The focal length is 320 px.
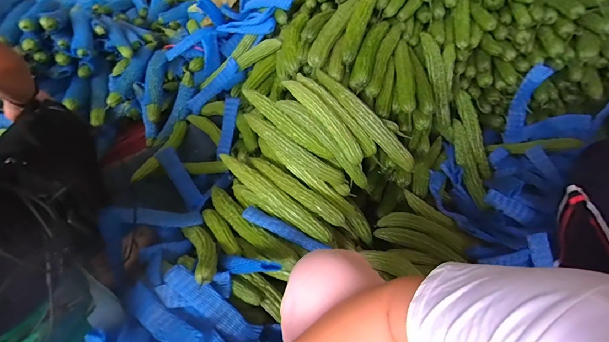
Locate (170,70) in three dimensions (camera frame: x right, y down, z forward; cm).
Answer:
(-49.1, -36.8, 117.2)

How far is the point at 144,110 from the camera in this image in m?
1.120

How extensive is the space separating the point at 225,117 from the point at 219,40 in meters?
0.320

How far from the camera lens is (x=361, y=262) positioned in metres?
0.487

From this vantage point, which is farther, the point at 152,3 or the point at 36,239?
the point at 152,3

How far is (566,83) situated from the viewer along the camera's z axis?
983 millimetres

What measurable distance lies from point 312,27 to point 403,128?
0.375 m

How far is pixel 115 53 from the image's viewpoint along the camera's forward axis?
3.646 feet

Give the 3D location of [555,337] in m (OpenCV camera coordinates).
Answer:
(0.145, 0.096, 0.185)

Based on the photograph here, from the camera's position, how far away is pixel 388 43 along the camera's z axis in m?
0.916

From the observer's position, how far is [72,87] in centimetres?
105.4

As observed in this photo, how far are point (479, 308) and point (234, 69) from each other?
1035mm

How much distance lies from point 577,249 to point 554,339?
0.708 m

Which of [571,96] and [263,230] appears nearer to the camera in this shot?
[263,230]

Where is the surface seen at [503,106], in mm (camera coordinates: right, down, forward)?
(651, -212, 1050)

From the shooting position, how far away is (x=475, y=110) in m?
0.989

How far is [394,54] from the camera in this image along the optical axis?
36.74 inches

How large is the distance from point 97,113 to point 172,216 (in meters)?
0.518

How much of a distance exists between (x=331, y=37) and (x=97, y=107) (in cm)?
82.1

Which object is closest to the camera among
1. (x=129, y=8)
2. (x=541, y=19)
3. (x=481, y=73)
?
(x=541, y=19)

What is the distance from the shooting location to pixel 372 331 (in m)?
0.363

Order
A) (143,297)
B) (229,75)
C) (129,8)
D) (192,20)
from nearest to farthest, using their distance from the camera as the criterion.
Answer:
(143,297) → (229,75) → (192,20) → (129,8)
